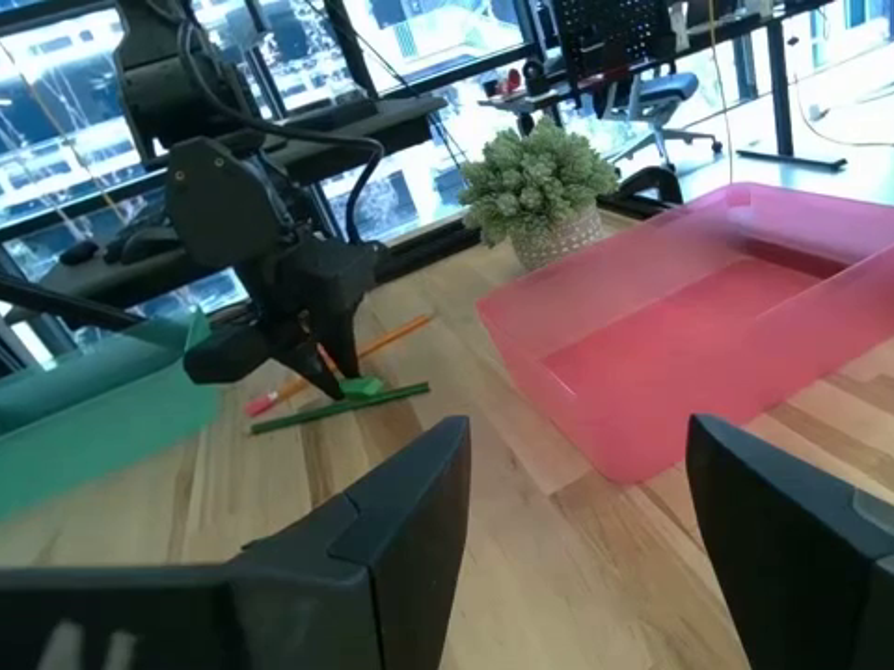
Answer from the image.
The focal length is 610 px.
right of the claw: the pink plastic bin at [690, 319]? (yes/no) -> yes
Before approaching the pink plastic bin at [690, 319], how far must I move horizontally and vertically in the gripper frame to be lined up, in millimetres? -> 113 millimetres right, 96 millimetres down
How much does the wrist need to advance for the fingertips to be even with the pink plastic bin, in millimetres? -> 349 millimetres
